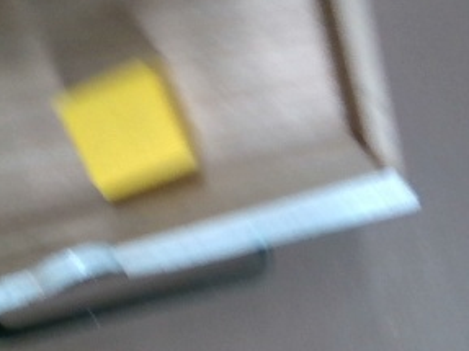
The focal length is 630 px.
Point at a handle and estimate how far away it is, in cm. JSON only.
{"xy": [237, 270], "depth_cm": 46.5}
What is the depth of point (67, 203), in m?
0.372
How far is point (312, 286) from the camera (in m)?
0.495
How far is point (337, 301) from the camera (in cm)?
49.8
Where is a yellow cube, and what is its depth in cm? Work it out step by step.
Location: (121, 119)
Edges: (78, 153), (177, 110)
Size in pixels = sqrt((177 - 78)^2 + (153 - 110)^2) = 108 px
Actual size ≈ 5.6 cm
Depth = focal length * actual size / size in pixels = 630 * 5.6 / 108 = 32.7 cm
